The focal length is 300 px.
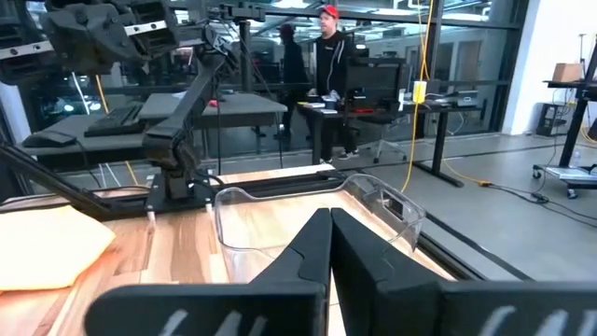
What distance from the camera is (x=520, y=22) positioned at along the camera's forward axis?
4679 millimetres

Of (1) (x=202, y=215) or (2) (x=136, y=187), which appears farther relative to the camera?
(2) (x=136, y=187)

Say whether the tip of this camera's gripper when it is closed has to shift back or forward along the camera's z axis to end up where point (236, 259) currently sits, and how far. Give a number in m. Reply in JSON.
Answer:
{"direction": "forward", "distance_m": 0.335}

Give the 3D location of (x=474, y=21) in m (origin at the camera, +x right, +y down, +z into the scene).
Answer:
(2.515, -2.166, 4.455)

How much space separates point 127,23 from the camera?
1.138 ft

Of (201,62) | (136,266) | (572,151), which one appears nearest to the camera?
(136,266)

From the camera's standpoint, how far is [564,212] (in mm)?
2558

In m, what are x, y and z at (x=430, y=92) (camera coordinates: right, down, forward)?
(1.260, -0.751, 3.029)

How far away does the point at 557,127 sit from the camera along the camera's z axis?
4898 mm

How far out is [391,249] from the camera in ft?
0.239

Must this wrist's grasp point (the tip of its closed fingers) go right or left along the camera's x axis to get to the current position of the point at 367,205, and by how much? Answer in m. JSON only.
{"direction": "right", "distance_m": 0.114}

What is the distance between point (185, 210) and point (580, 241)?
2726mm

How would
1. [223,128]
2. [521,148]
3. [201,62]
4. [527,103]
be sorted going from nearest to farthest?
1. [201,62]
2. [223,128]
3. [521,148]
4. [527,103]

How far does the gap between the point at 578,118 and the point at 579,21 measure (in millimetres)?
2866

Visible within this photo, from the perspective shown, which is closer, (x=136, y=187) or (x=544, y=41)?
(x=136, y=187)

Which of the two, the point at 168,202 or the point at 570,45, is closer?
the point at 168,202

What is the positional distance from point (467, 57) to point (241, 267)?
524.8 centimetres

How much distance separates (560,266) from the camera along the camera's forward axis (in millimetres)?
1882

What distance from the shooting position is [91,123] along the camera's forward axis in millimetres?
1045

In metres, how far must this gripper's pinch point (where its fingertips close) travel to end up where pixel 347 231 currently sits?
0.025

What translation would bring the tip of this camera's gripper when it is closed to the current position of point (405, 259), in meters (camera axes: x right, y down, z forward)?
(0.012, 0.002, -0.041)

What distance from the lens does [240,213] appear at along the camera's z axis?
23.45 inches

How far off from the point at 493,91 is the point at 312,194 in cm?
545.8

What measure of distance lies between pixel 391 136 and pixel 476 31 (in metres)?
2.180

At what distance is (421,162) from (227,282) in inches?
137.61

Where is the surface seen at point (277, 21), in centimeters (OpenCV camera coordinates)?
(-31.3, -165.8, 340.7)

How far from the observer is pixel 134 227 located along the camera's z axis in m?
0.546
